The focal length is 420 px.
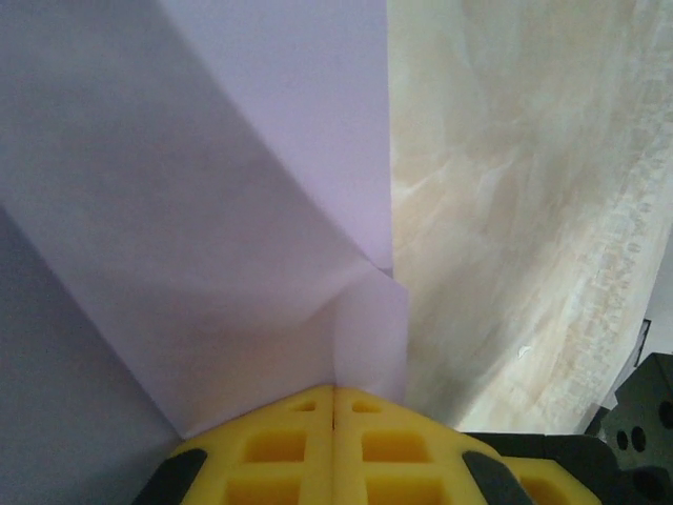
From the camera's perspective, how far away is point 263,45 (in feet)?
0.201

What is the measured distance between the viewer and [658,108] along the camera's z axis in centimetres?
26.2

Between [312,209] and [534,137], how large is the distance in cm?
10.0

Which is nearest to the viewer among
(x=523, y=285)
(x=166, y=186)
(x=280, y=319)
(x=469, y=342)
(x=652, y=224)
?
(x=166, y=186)

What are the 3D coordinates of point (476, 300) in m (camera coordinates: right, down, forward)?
(0.050, 0.015, 0.140)

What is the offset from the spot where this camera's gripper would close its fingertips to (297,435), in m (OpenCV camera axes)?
(-0.006, -0.003, -0.022)

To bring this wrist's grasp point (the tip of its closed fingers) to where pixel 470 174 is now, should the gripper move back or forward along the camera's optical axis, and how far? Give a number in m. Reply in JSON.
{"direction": "forward", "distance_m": 0.021}

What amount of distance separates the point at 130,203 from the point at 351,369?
63mm

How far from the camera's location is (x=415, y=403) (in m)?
0.128

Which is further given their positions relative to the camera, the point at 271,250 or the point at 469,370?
the point at 469,370

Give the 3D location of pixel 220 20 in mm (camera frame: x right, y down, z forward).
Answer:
(-15, -32, 56)

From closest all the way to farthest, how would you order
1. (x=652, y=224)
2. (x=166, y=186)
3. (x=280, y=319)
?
1. (x=166, y=186)
2. (x=280, y=319)
3. (x=652, y=224)

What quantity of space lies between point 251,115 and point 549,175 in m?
0.135

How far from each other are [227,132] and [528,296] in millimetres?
158

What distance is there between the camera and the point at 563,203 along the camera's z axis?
177 millimetres

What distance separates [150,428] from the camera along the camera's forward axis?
0.065m

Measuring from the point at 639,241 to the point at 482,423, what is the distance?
0.276m

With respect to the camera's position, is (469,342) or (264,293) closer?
(264,293)

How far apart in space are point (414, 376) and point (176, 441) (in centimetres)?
7.4

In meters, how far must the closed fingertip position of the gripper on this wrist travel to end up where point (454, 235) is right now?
0.058

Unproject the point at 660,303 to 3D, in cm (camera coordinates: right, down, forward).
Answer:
(46.8, 6.7, 57.7)

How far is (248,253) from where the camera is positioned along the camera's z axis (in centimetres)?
6.9

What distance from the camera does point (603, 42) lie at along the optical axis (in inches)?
6.33

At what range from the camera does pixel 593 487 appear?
9.5 centimetres

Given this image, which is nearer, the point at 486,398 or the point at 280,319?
the point at 280,319

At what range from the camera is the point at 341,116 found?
0.248 feet

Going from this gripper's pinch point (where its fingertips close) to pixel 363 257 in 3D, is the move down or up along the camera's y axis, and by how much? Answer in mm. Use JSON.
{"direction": "up", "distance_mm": 34}
